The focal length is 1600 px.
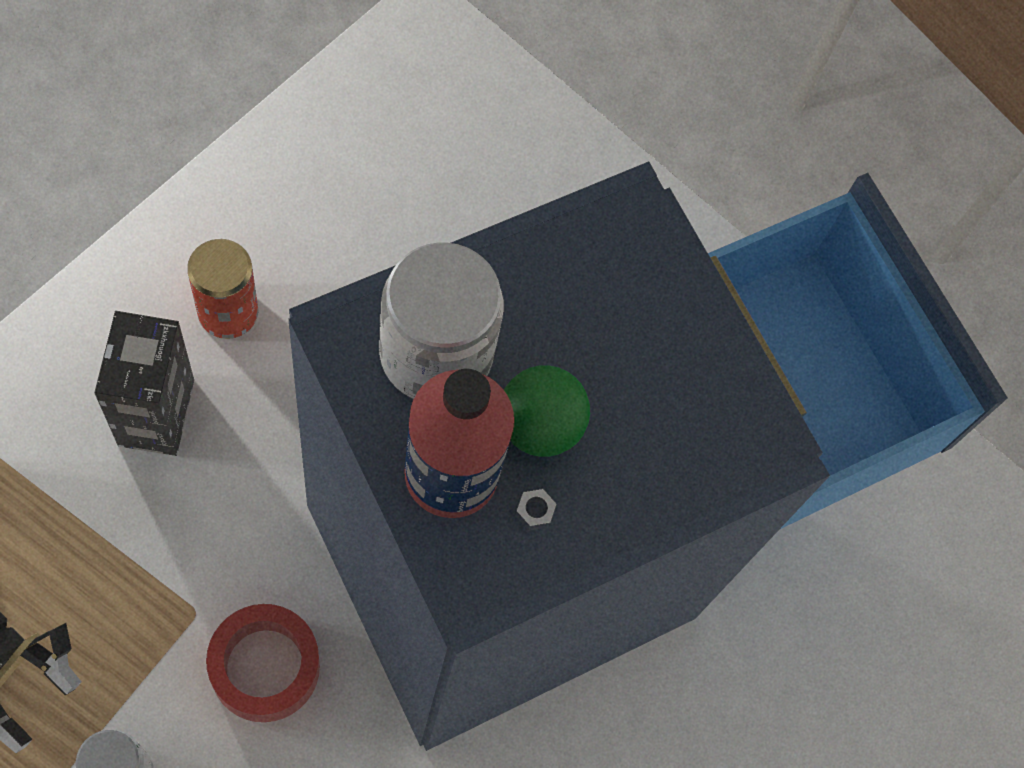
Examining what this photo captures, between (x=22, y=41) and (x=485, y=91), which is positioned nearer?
(x=485, y=91)

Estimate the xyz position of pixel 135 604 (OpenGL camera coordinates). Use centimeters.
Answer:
(-38.5, -22.5, -163.3)

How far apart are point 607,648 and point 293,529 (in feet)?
1.189

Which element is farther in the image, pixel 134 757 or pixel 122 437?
pixel 122 437

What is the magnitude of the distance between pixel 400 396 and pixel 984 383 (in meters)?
0.570

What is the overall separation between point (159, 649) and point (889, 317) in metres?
0.799

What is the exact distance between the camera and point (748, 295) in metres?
1.617

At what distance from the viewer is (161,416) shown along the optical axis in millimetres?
1573

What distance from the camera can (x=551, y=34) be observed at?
2.909 meters

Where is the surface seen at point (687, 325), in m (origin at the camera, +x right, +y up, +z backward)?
(0.136, 0.045, -1.238)

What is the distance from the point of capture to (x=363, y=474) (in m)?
1.172

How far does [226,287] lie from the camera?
1.633 meters

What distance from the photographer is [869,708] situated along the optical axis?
1.666 m

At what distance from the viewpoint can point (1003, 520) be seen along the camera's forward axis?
1753 mm

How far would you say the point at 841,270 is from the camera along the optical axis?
62.92 inches

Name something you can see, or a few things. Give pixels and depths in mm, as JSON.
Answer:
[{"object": "bottle", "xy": [457, 442], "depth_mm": 1040}]

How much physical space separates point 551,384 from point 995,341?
1.827 meters

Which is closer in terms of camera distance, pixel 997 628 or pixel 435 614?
pixel 435 614
